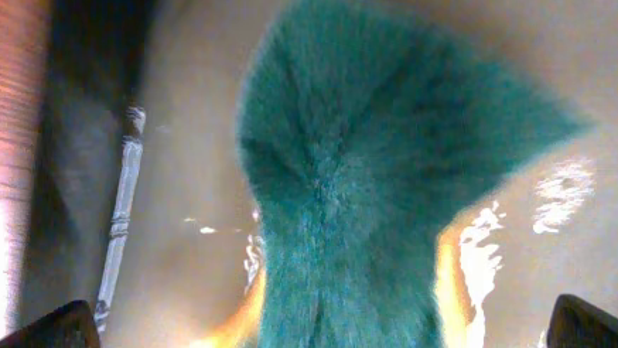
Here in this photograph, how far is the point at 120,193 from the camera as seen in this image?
0.469 ft

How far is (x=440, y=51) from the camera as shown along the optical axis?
0.111m

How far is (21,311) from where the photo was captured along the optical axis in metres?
0.162

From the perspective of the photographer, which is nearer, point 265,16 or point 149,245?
point 265,16

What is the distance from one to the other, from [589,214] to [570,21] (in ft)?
0.174

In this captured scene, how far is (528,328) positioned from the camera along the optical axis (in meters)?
0.136

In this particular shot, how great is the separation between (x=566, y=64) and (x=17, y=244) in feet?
0.580

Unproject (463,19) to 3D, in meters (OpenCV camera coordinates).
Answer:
(0.040, -0.041, 0.118)

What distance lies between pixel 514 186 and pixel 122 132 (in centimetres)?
11.5

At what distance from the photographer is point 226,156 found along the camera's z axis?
0.136m

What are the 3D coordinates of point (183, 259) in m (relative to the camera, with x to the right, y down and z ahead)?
(-0.039, 0.027, 0.146)

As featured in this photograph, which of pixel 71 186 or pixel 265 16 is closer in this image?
pixel 265 16

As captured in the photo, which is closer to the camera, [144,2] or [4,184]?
[144,2]

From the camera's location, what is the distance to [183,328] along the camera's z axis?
0.499 feet

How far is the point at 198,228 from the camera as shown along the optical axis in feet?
0.468

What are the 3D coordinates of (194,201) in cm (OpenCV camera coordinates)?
(-3.4, 0.8, 14.1)

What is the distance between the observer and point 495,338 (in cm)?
13.9

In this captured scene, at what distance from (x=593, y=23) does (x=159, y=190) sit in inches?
5.08

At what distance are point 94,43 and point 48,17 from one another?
1.6 centimetres

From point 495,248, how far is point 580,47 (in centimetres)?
5.9

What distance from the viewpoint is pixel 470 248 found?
133mm
